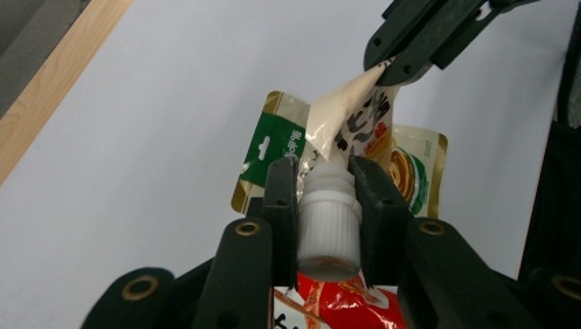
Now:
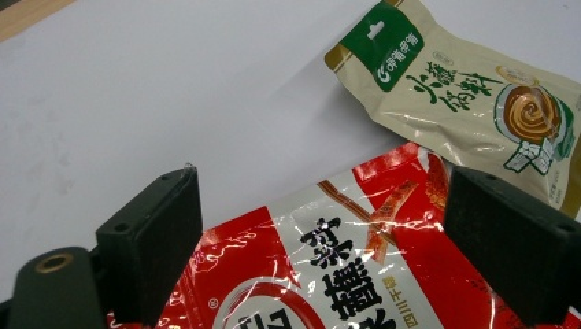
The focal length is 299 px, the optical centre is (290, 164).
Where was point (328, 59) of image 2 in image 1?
[234, 203]
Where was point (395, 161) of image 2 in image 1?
hidden
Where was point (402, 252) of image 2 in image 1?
[330, 326]
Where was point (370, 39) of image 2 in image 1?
[261, 159]
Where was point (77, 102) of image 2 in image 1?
[52, 280]
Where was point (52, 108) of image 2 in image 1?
[33, 294]
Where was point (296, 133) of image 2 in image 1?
hidden
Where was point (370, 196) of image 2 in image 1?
[299, 291]
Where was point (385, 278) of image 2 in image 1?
out of view
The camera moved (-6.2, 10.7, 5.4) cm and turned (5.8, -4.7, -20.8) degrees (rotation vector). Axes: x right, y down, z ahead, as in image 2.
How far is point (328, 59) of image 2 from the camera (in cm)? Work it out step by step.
In image 1: (234, 203)
Lens distortion: small
Corrected for the turn = (234, 203) rotated by (-5.8, 4.7, 20.8) degrees = (242, 215)
Disparity in y = 215 - 59 = 156 px
Pixels from centre = 215 - 164 = 51 px
Depth = (focal length * move down - pixels from centre * move ahead) / disparity = (299 * 10.7 - 51 * 5.4) / 156 = (3199.3 - 275.4) / 156 = 2923.9 / 156 = 18.7 cm
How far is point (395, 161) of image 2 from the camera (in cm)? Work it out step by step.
In image 1: hidden, so can't triangulate
Depth by eye: about 18.5 cm
